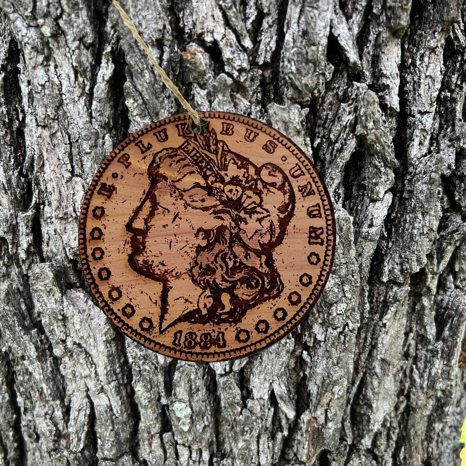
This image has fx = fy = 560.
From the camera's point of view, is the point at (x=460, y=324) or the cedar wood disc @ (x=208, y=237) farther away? the point at (x=460, y=324)
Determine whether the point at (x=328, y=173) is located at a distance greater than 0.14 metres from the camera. yes
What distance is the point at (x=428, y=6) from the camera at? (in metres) about 0.201 metres
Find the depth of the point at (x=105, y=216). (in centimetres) about 18.9 centimetres
